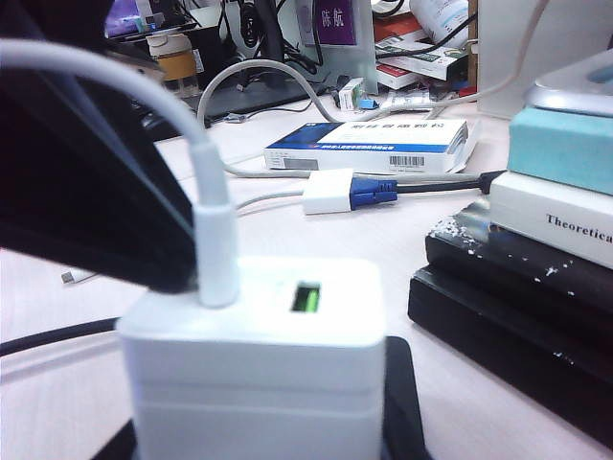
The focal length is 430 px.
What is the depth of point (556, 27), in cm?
40.3
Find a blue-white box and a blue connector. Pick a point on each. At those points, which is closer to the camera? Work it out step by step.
Blue-white box: pixel (369, 146), depth ≈ 41.6 cm
Blue connector: pixel (372, 192), depth ≈ 34.9 cm
Depths: 34.9 < 41.6
Closer to the camera: blue connector
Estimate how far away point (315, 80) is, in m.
0.811
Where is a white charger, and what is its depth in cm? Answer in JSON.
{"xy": [257, 350], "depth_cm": 6.7}
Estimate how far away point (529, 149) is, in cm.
18.5
